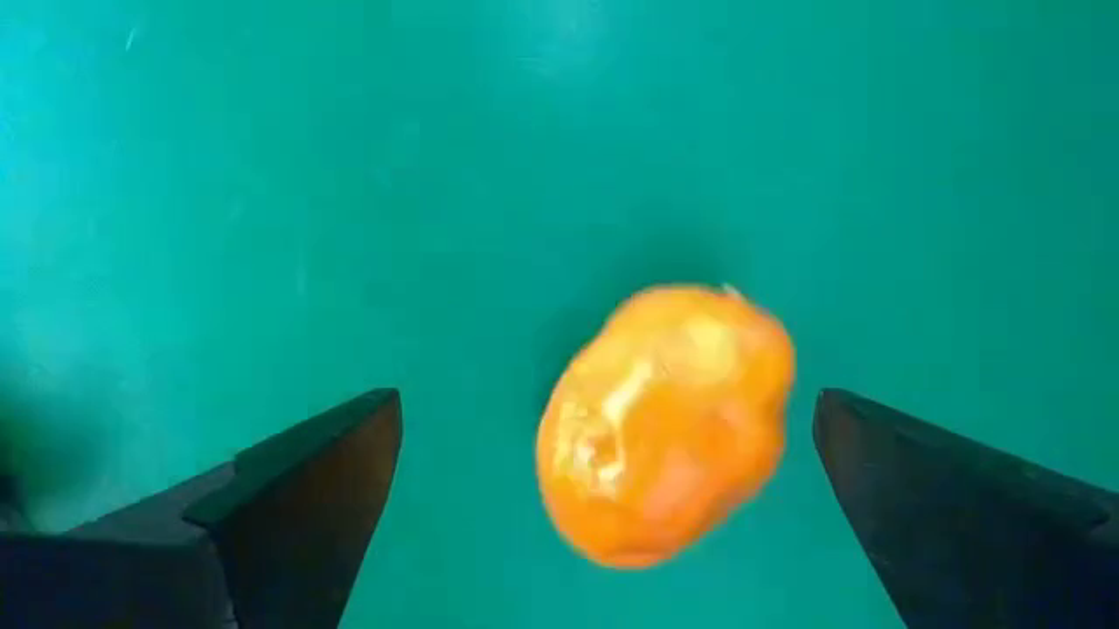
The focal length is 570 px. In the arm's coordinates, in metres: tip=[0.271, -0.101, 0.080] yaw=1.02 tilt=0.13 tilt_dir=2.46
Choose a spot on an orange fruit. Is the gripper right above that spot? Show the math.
Orange fruit: pixel (665, 425)
Going straight down, the gripper lands at: (587, 313)
Gap right in the picture ~ 0.019 m
Gap up in the picture ~ -0.021 m
Picture right, in the arm's axes = (cos(yaw), sin(yaw)) = (cos(1.02), sin(1.02)) = (0.523, 0.852)
Picture up, in the arm's axes = (-sin(yaw), cos(yaw)) = (-0.852, 0.523)
Move = gap right * picture right + gap up * picture up = 0.019 * (0.523, 0.852) + (-0.021) * (-0.852, 0.523) = (0.028, 0.005) m
Target = tip + move = (0.271, -0.101) + (0.028, 0.005) = (0.299, -0.096) m
Length of the move = sqrt(0.028**2 + 0.005**2) = 0.028 m
Lined up (within 0.02 m)? 0.028 >= 0.02, so no
